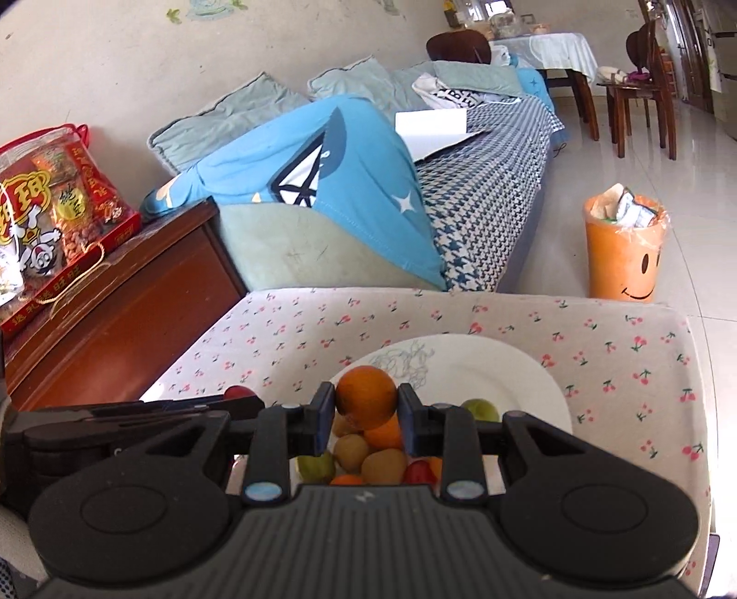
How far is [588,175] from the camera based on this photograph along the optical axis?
1.30m

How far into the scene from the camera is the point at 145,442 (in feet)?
0.22

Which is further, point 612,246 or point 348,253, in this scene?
point 612,246

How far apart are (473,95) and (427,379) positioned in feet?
5.21

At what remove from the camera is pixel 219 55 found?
77.8cm

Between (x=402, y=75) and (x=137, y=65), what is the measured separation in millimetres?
1145

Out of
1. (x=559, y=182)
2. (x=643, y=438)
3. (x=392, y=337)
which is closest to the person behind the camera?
(x=643, y=438)

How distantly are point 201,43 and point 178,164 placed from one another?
1.707ft

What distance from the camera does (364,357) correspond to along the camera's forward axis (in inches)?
12.24

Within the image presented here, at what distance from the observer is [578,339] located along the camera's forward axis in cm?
24.9

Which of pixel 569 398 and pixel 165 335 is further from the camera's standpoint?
pixel 165 335

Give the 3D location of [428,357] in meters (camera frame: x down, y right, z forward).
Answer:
(0.039, 0.056, 0.289)

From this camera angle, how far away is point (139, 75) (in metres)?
0.61

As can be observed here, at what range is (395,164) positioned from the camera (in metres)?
0.32

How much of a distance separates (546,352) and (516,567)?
254mm

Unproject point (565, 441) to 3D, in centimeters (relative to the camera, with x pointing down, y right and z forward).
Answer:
(3.1, 4.9, 6.8)

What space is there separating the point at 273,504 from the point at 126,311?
45.2 centimetres

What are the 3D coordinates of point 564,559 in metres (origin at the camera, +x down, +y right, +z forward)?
(0.037, 0.030, 0.035)

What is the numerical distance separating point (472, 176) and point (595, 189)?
1.05 meters

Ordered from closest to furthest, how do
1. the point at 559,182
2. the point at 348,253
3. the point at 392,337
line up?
the point at 392,337 < the point at 348,253 < the point at 559,182

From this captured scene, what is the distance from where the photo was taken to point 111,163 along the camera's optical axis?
2.035 ft

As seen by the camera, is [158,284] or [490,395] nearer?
[490,395]

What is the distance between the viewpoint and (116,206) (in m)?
0.49
